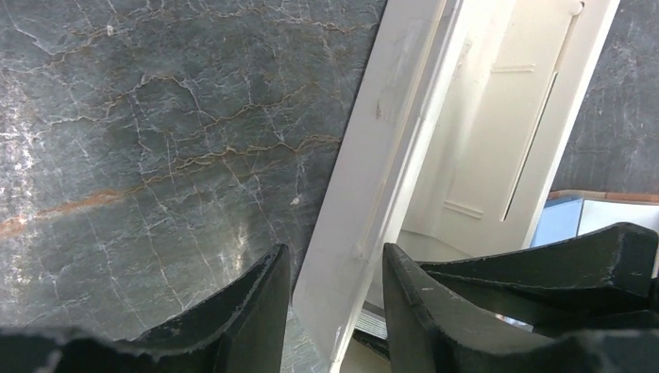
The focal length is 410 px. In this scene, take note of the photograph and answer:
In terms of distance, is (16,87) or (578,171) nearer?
(16,87)

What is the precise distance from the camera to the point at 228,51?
7.02 inches

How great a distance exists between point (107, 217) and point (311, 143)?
0.316 feet

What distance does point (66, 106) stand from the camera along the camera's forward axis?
155 millimetres

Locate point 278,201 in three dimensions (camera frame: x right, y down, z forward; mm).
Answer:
(-25, 8, 203)

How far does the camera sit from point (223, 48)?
177 millimetres

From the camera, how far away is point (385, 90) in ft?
0.609

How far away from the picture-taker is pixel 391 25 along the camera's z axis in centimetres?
19.8

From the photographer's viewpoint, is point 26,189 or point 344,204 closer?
point 26,189

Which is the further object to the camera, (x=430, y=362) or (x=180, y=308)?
(x=180, y=308)

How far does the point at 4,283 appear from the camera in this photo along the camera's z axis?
0.156 meters

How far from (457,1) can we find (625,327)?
0.127m

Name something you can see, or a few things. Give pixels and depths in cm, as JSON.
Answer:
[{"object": "tray", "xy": [499, 116], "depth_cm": 23.3}]

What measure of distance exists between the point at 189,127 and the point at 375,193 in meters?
0.084

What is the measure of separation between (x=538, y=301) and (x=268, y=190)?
12.6 cm

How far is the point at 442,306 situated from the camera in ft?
0.284

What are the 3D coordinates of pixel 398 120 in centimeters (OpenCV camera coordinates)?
(2.9, -2.7, 16.8)

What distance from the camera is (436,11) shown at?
16.6 cm
